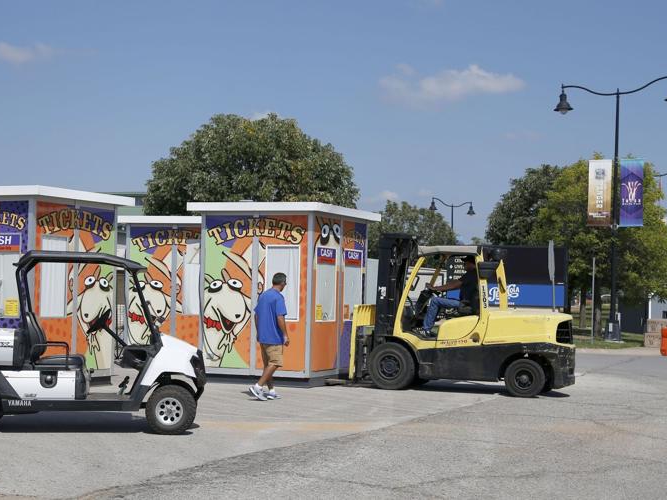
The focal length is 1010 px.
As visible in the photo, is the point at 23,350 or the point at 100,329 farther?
the point at 100,329

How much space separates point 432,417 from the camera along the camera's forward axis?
13063mm

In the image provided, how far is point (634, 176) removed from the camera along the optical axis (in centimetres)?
3469

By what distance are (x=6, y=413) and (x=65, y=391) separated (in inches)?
26.8

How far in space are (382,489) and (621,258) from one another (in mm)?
37316

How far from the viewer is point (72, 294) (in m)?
15.0

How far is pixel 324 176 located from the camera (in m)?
43.2

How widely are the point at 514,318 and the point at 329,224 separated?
11.2 feet

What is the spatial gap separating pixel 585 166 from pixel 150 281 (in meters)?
33.2

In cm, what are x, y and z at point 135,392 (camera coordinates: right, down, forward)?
(-211, 152, 1077)

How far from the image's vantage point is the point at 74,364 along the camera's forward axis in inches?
420

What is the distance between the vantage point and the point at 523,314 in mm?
15828

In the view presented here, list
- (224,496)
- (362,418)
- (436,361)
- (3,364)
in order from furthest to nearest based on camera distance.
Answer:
(436,361) > (362,418) > (3,364) > (224,496)

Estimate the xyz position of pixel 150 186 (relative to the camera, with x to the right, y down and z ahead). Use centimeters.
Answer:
(-830, -288, 4578)

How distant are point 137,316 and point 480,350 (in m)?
8.07

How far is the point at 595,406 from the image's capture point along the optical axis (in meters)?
15.0

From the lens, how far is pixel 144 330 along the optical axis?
67.5ft

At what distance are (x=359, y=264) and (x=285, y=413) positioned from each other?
538 centimetres

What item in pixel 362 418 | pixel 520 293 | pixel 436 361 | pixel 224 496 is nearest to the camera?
pixel 224 496

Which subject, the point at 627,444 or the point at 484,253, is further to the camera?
the point at 484,253

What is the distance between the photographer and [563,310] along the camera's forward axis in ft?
127

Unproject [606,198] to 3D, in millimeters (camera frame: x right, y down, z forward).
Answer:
(9505, -1793, 35156)

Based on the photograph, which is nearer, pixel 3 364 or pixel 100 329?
pixel 3 364
